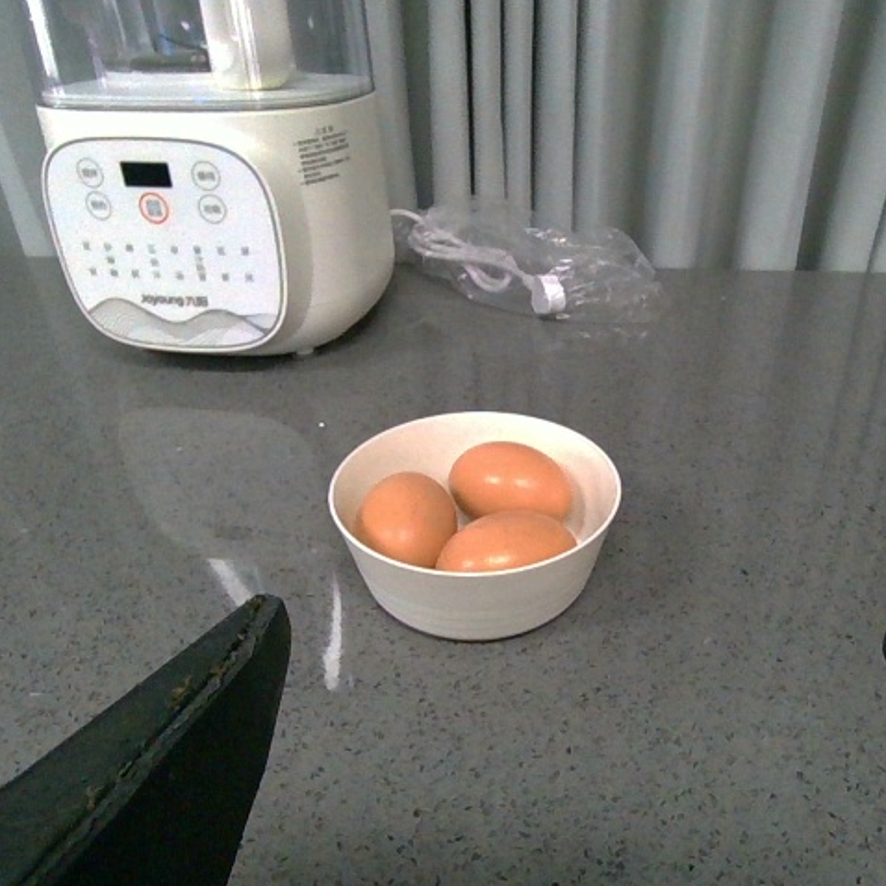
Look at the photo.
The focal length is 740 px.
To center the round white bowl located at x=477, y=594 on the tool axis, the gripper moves 2.1 centimetres left and 10.6 centimetres down.
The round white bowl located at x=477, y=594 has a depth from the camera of 26.3 centimetres.
